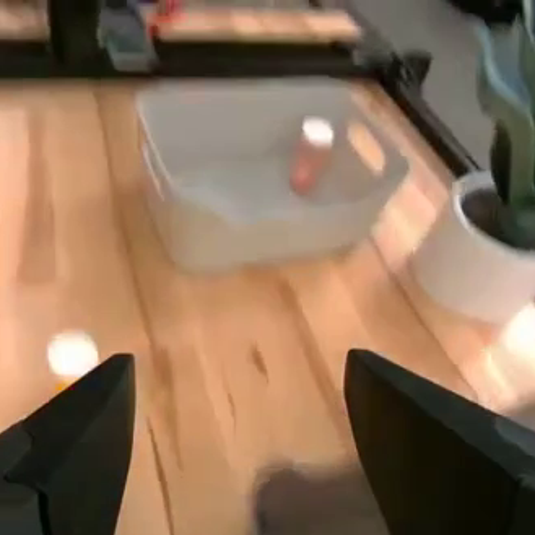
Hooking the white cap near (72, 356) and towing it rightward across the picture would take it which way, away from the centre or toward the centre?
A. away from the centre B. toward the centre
B.
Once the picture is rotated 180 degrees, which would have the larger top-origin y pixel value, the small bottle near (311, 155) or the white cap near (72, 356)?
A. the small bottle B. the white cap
A.
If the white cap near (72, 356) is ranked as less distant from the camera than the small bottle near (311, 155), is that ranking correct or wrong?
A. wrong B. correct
B.
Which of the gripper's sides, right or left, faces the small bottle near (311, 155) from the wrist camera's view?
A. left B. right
B.
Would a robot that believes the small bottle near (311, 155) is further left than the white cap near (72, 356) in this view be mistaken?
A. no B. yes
B.
